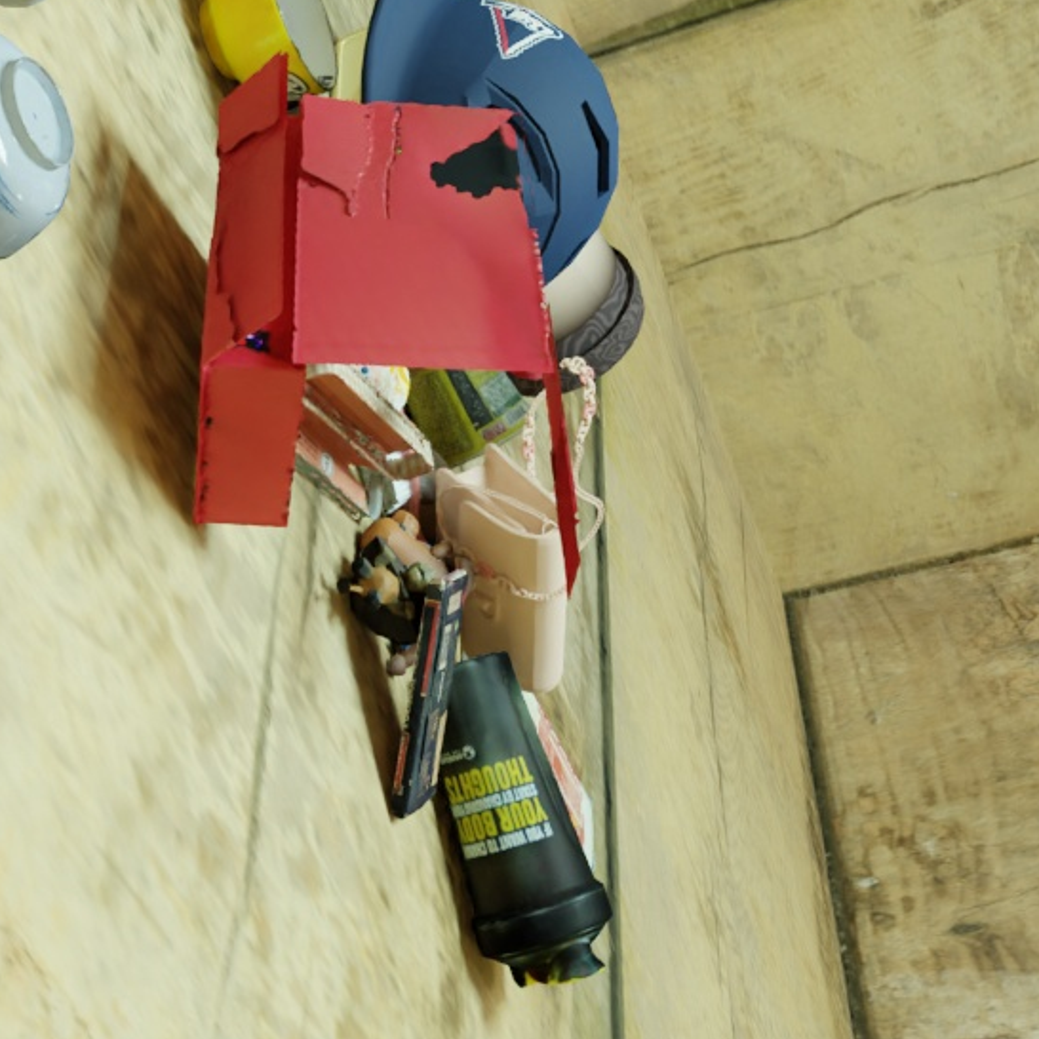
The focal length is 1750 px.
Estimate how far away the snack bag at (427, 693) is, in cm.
113.2
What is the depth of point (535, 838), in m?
1.155
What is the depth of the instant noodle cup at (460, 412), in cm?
139.4
